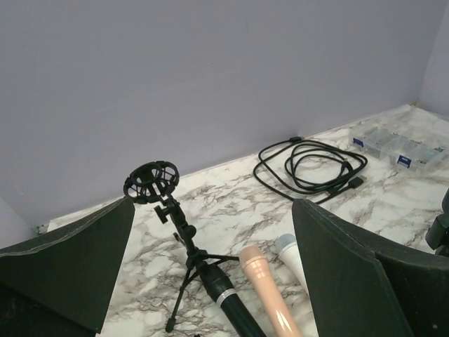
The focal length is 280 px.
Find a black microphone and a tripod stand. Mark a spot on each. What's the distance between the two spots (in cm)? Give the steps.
Black microphone: pixel (217, 283), depth ≈ 45.4 cm
Tripod stand: pixel (155, 179), depth ≈ 44.5 cm
Difference in the image plane ≈ 20.1 cm
Depth difference = 45.4 - 44.5 = 0.9 cm
Total distance = √(difference in the image plane² + depth difference²) = √(20.1² + 0.9²) = 20.1 cm
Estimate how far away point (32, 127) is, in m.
0.580
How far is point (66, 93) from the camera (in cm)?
56.2
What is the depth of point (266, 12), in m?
0.584
